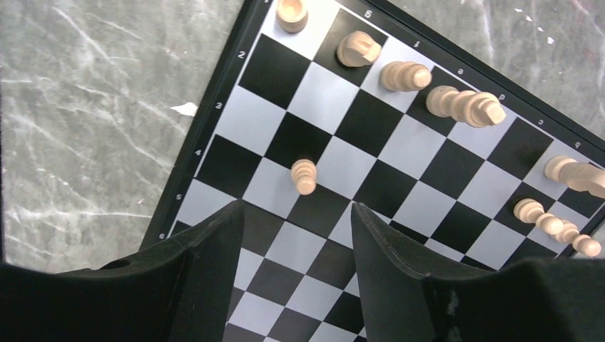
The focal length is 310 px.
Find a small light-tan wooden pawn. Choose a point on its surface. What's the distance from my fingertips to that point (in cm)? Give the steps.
Where the fingertips would meet: pixel (296, 208), depth ≈ 14.9 cm
Small light-tan wooden pawn: pixel (303, 172), depth ≈ 17.9 cm
Forward = object depth - fingertip depth = 17.9 - 14.9 = 3.0 cm
Right of the fingertips ≈ 0.3 cm
Down from the fingertips ≈ -1.7 cm
Total distance = sqrt(forward^2 + right^2 + down^2) = sqrt(3.0^2 + 0.3^2 + (-1.7)^2) = 3.5 cm
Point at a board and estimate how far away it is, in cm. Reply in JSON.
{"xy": [441, 174], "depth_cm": 19.8}
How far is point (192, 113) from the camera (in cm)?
19.6
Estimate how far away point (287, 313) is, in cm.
22.8
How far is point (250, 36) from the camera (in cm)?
16.9
